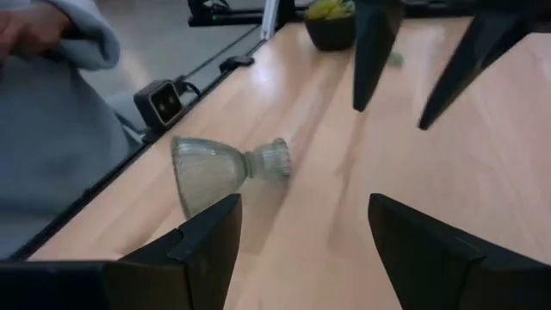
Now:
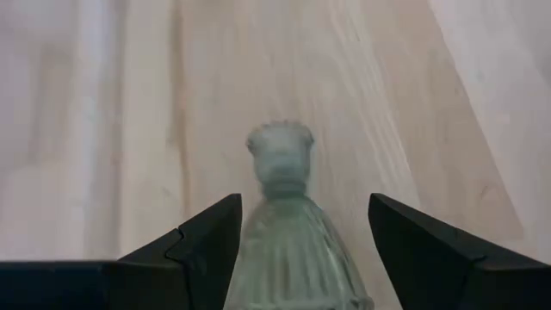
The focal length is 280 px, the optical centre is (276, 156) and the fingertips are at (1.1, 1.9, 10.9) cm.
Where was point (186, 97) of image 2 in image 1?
[359, 150]
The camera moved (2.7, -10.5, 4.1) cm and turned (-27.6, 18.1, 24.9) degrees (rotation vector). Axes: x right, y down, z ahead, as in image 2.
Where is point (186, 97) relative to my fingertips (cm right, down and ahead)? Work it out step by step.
Match in image 1: (359, 150)
Lens distortion: small
Without the rotation = (359, 150) rotated by (27.6, -18.1, -24.9) degrees = (231, -12)
Disparity in y = -12 - 97 = -109 px
Pixels from centre = -12 - 156 = -168 px
Depth = (focal length * move down - pixels from centre * move ahead) / disparity = (280 * (-10.5) - (-168) * 4.1) / (-109) = (-2940 - (-688.8)) / (-109) = -2251.2 / (-109) = 20.7 cm
Right of the camera = (x - centre x) * depth / focal length = (186 - 276) * 20.7 / 280 = -6.7 cm
Down from the camera = (y - centre y) * depth / focal length = (97 - 156) * 20.7 / 280 = -4.4 cm
From the fingertips = (right, down, depth) - fingertips = (-6.7, -4.4, 20.7) - (1.1, 1.9, 10.9) = (-7.8, -6.3, 9.8) cm
Would the fingertips close on that exact spot? no
